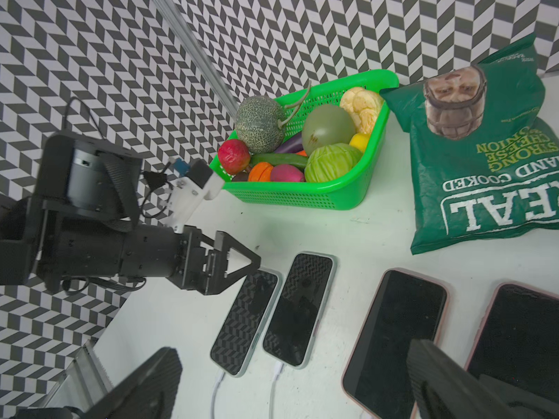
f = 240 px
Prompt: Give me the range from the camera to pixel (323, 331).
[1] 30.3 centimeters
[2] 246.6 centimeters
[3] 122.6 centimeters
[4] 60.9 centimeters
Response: [1]

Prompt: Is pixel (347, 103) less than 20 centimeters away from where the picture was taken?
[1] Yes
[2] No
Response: [2]

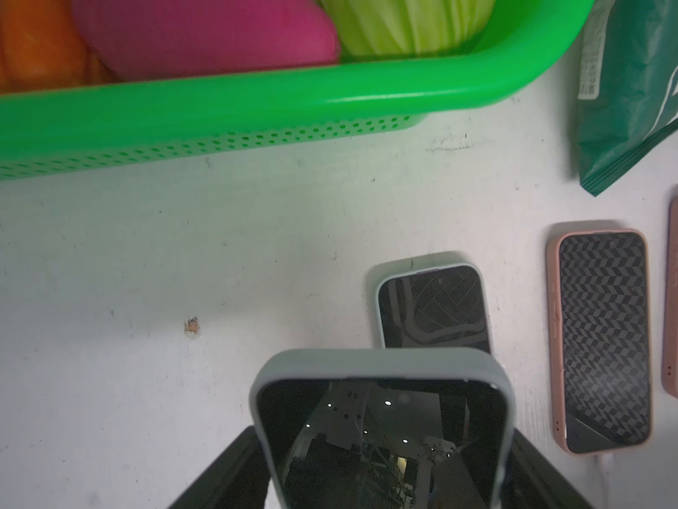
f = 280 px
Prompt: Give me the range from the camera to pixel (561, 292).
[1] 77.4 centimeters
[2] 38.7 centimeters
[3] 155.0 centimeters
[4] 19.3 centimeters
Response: [4]

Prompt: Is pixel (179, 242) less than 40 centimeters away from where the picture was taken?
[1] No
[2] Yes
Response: [2]

